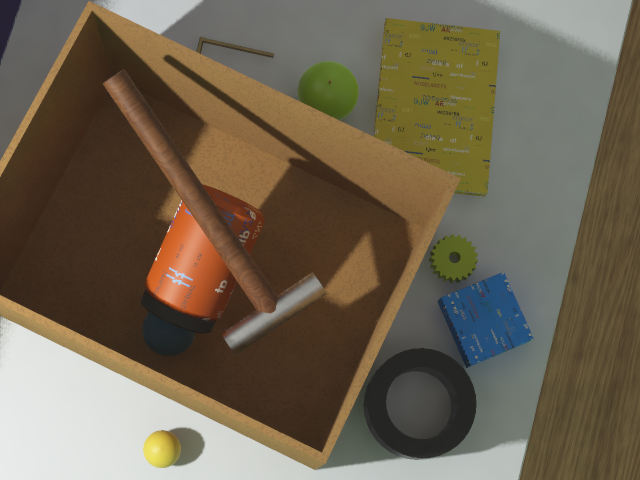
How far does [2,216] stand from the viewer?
1346 mm

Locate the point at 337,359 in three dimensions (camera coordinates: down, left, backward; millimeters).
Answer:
(130, -19, -1475)

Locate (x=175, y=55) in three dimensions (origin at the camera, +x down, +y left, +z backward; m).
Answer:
(-0.181, 0.142, -1.325)

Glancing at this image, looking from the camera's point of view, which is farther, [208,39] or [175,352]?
[208,39]

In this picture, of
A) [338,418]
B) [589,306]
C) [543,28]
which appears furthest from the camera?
[589,306]

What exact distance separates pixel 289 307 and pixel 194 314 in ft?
0.315

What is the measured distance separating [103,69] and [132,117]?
186mm

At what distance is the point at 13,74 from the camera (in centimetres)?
152.3

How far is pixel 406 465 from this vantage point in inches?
57.47

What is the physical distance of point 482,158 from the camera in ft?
4.975

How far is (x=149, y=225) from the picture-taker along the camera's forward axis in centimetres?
149.4

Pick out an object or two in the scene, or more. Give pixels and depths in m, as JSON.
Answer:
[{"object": "gear", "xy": [457, 250], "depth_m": 1.490}, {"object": "book", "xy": [440, 97], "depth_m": 1.528}]

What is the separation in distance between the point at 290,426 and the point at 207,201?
0.288 metres

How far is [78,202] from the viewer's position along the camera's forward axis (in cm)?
149.5

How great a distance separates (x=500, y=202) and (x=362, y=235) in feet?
0.530

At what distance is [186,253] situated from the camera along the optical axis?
1343mm

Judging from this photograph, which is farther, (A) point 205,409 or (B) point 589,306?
(B) point 589,306

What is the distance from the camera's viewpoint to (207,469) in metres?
1.449
